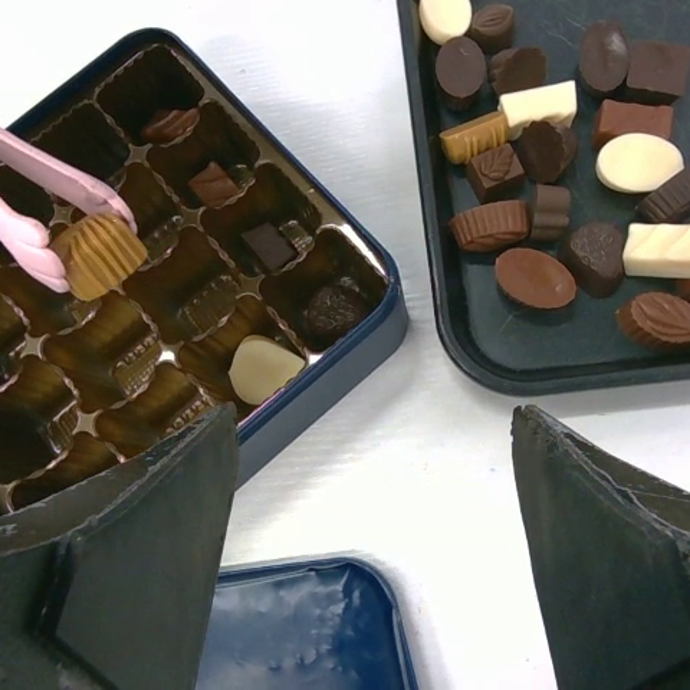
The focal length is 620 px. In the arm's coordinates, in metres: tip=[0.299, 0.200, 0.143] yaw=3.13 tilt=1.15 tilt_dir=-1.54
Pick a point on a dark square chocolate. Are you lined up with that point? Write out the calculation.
Dark square chocolate: at (659, 68)
Spot straight below the gripper: (400, 461)
Error right in the image ~ 0.126 m
Error up in the image ~ 0.183 m
Image right, in the arm's axes = (cos(yaw), sin(yaw)) = (cos(3.13), sin(3.13)) = (-1.000, 0.012)
Image up, in the arm's axes = (-sin(yaw), cos(yaw)) = (-0.012, -1.000)
Move = error right * image right + error up * image up = 0.126 * (-1.000, 0.012) + 0.183 * (-0.012, -1.000) = (-0.128, -0.181) m
New position = tip + move = (0.299, 0.200) + (-0.128, -0.181) = (0.171, 0.019) m
Length of the move = sqrt((-0.128)**2 + (-0.181)**2) = 0.222 m
Lined up (within 0.02 m)? 0.222 >= 0.02, so no
